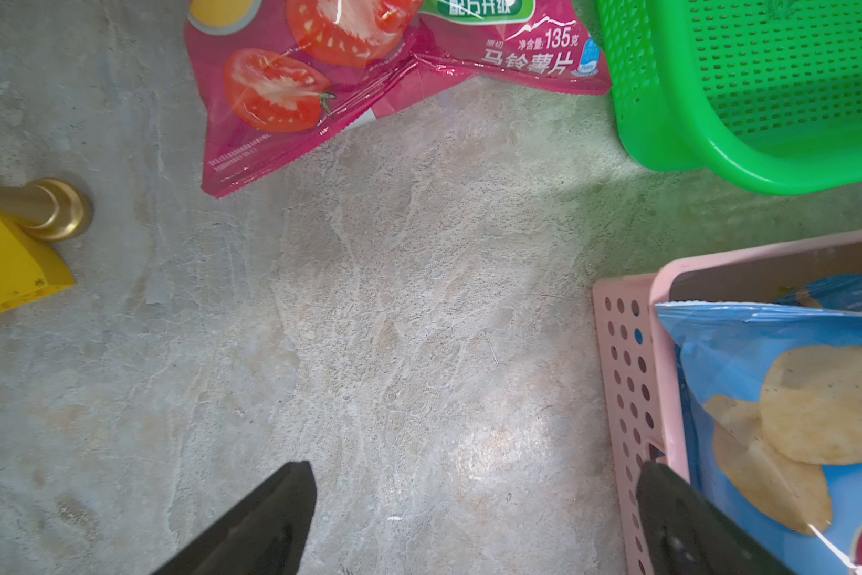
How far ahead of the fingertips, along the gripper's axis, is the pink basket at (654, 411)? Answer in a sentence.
Ignoring sideways offset, the pink basket at (654, 411) is ahead of the fingertips along the tool axis by 6.7 centimeters.
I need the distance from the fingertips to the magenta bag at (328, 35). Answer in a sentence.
The straight-line distance between the gripper tips and the magenta bag at (328, 35) is 15.6 centimeters.
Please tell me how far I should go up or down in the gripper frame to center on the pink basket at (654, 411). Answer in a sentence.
The up/down offset of the pink basket at (654, 411) from the tool axis, in the gripper frame, is 5.1 centimeters down.
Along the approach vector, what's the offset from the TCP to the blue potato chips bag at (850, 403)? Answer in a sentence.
Measured along the approach axis, the fingertips are short of the blue potato chips bag at (850, 403) by 3.5 centimeters.
